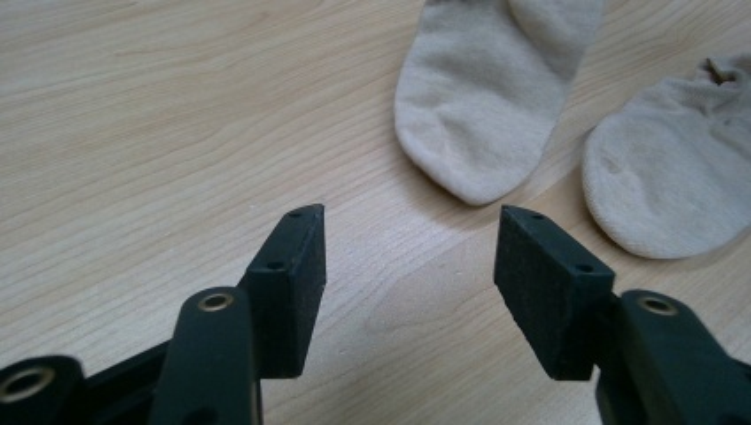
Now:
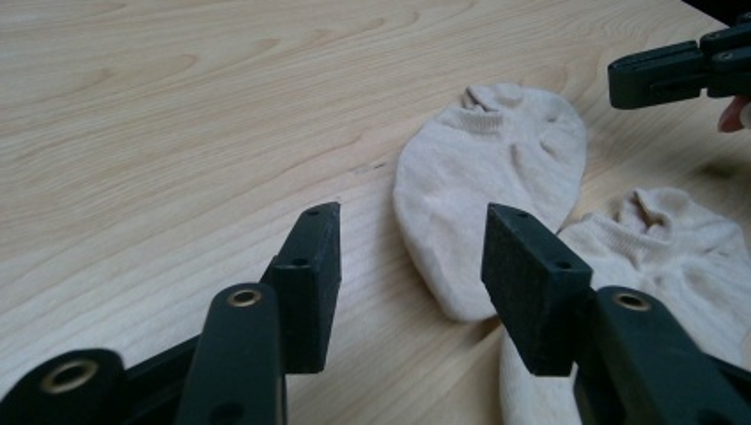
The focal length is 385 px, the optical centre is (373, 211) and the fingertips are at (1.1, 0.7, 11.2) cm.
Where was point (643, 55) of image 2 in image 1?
out of view
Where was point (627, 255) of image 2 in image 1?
[698, 107]
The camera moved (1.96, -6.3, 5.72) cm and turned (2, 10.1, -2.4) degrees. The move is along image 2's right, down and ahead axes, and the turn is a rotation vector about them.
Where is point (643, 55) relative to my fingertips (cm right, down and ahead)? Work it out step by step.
Same point in image 1: out of view, so can't triangulate
Depth by eye: about 20.6 cm
Right of the camera: about 14.6 cm
Down from the camera: about -8.5 cm
From the fingertips = (right, down, depth) - fingertips = (14.6, -8.5, 20.6) - (1.1, 0.7, 11.2) = (13.5, -9.2, 9.4) cm
Between the fingers? no
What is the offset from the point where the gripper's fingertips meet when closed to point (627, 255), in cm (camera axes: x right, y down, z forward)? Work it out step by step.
Same point in image 1: (698, 107)
Lens distortion: small
Corrected for the turn = (698, 107) rotated by (-2, -10.1, 2.4) degrees = (597, 143)
Shift in y = 143 - 255 = -112 px
Pixels from centre = 143 - 211 = -68 px
Depth = (focal length * move down - pixels from centre * move ahead) / shift = (385 * (-6.3) - (-68) * 5.72) / (-112) = (-2425.5 - (-388.96)) / (-112) = -2036.54 / (-112) = 18.2 cm
Right of the camera: about 12.2 cm
Down from the camera: about 2.1 cm
From the fingertips = (right, down, depth) - fingertips = (12.2, 2.1, 18.2) - (1.1, 0.7, 11.2) = (11.1, 1.4, 7.0) cm
Between the fingers? no
